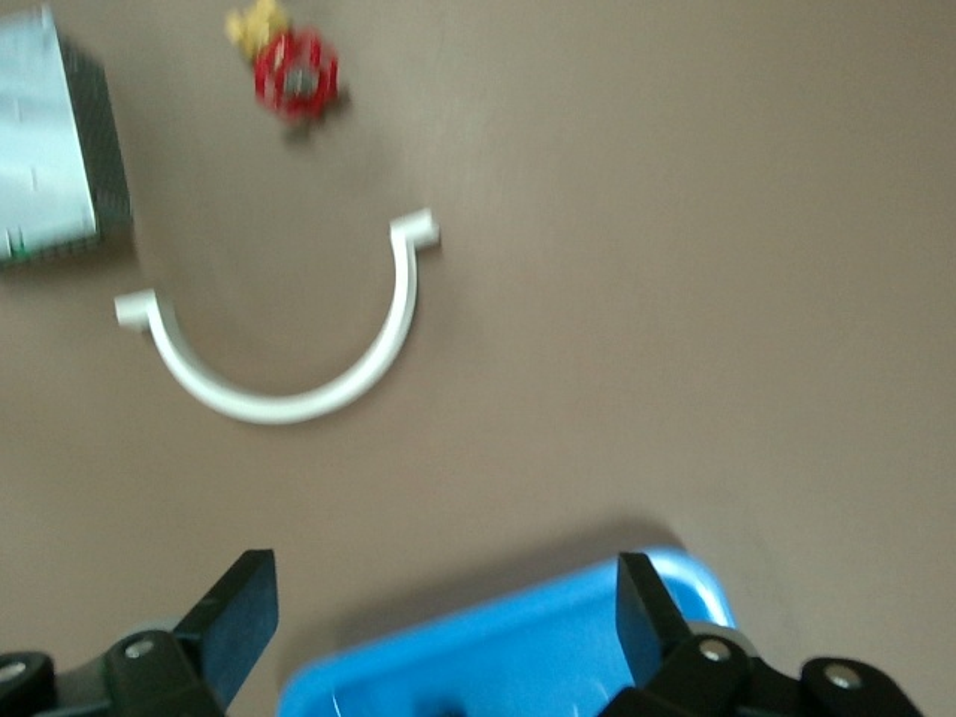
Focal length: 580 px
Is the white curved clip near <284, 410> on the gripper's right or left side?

left

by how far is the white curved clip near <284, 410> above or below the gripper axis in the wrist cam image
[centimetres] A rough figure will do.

up by 2 centimetres

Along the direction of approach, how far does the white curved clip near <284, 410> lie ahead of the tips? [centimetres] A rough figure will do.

17 centimetres

